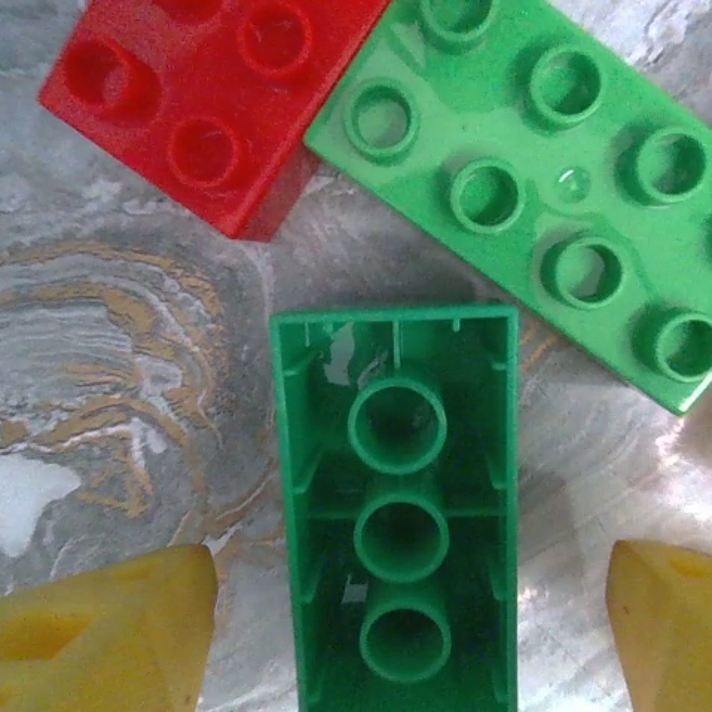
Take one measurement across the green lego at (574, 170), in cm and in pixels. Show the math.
Physical size ≈ 3.1 cm
Edges: (494, 280), (642, 77)
Size in the image = √((642 − 494)² + (280 − 77)²) = 251 px
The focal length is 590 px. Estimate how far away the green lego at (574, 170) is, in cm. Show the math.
Depth = focal length × physical size ÷ size in the image = 590 × 3.1 ÷ 251 = 7.3 cm
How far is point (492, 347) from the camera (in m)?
0.084
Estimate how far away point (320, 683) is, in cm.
8.9
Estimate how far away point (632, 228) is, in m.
0.075
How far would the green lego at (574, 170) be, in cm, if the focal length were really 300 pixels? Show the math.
Depth = focal length × physical size ÷ size in the image = 300 × 3.1 ÷ 251 = 3.7 cm
